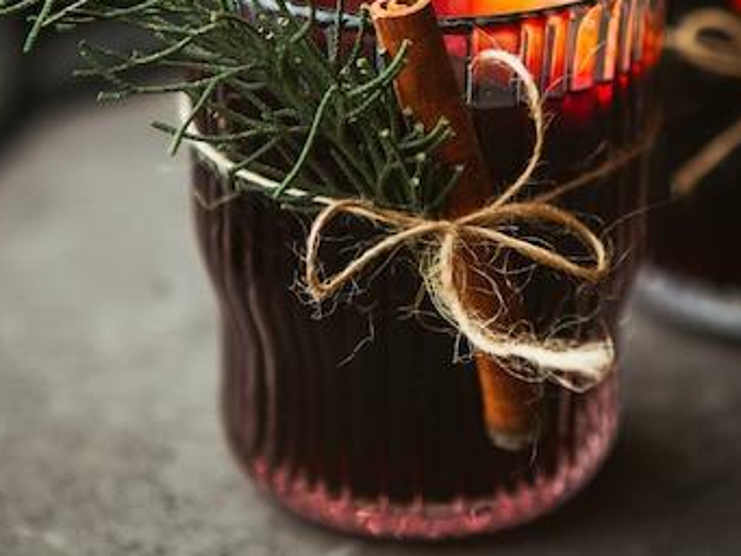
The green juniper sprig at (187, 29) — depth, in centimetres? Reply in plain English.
Roughly 45.5 centimetres from the viewpoint.
